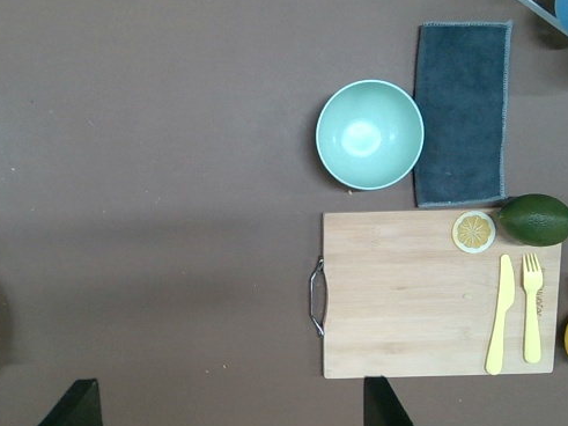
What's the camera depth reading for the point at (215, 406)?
64.2cm.
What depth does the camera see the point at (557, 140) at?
62.3cm.
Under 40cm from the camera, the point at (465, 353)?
No.
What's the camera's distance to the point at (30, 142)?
58.7cm.
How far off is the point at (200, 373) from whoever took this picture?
63.5cm.
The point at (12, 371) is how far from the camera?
62.3cm.
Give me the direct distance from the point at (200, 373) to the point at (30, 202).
33.8cm.
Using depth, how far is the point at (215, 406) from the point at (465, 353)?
36.6cm.
